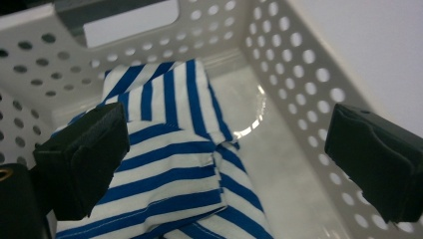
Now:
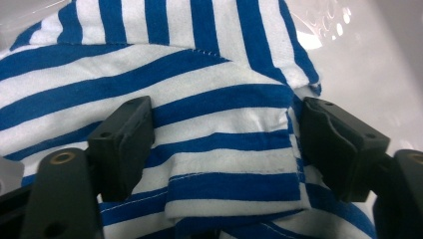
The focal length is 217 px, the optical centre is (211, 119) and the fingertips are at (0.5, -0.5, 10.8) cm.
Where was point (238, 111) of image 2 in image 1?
[187, 155]
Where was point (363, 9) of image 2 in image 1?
[272, 107]
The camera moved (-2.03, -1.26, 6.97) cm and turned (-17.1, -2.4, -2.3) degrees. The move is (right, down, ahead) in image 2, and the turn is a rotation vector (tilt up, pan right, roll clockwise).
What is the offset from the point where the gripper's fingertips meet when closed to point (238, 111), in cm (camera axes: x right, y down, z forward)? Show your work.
In image 1: (187, 155)
Lens distortion: small
Without the rotation = (187, 155) rotated by (17.1, 2.4, 2.3) degrees = (196, 89)
Disparity in x = 196 - 238 = -42 px
Pixels from centre = 196 - 211 = -15 px
Depth = (focal length * move right - pixels from centre * move ahead) / disparity = (217 * (-2.03) - (-15) * 6.97) / (-42) = (-440.51 - (-104.55)) / (-42) = -335.96 / (-42) = 8.0 cm
Right of the camera = (x - centre x) * depth / focal length = (238 - 211) * 8.0 / 217 = 1.0 cm
Down from the camera = (y - centre y) * depth / focal length = (111 - 119) * 8.0 / 217 = -0.3 cm
Offset = (right, down, depth) - fingertips = (1.0, -0.3, 8.0) - (0.5, -0.5, 10.8) = (0.5, 0.2, -2.8) cm
Between the fingers? maybe
